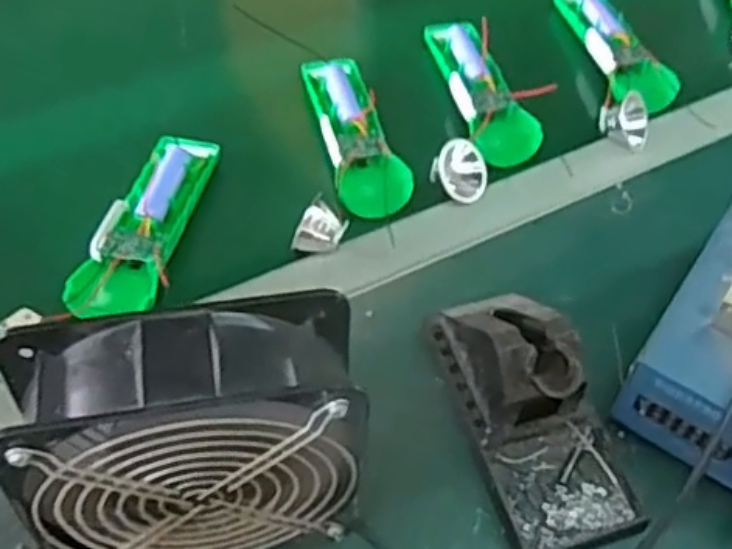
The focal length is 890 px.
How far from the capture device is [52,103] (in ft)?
2.211

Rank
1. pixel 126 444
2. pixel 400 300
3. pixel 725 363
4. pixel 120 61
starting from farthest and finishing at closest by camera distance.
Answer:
pixel 120 61 → pixel 400 300 → pixel 725 363 → pixel 126 444

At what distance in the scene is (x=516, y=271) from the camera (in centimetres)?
58.3

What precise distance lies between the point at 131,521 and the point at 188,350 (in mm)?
93

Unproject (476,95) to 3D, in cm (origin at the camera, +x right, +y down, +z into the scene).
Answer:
(8.2, -13.2, 65.1)

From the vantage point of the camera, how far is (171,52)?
0.765m

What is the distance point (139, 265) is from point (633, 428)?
311 mm

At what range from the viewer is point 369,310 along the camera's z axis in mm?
550

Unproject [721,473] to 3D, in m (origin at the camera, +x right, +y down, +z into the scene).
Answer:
(0.188, 0.105, 0.459)

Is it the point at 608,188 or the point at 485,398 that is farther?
the point at 608,188

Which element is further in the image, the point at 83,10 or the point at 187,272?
the point at 83,10

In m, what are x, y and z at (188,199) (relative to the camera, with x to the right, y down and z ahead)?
(-0.117, -0.050, 0.594)

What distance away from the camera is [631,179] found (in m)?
0.627

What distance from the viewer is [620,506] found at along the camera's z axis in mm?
466

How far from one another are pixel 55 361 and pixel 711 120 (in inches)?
20.10

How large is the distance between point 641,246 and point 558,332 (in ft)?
0.508

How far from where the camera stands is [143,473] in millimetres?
365

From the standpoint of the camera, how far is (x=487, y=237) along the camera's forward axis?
59.6 cm

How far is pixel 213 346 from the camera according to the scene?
0.359 metres

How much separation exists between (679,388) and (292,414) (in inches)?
8.45

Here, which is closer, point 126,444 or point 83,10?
point 126,444

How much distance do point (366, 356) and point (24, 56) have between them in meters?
0.367

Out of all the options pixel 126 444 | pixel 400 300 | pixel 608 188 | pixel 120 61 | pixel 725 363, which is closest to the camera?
pixel 126 444
